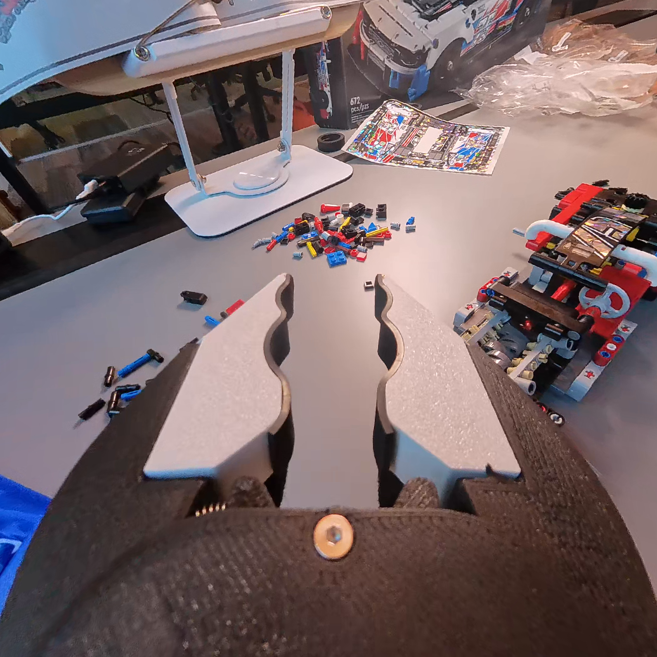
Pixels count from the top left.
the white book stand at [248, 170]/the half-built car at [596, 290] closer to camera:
the half-built car
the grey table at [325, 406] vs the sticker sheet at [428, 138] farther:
the sticker sheet
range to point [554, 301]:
0.186 m
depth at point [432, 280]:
0.283 m
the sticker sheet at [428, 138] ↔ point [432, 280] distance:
0.316 m
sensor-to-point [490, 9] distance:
0.488 m
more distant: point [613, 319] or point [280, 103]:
point [280, 103]
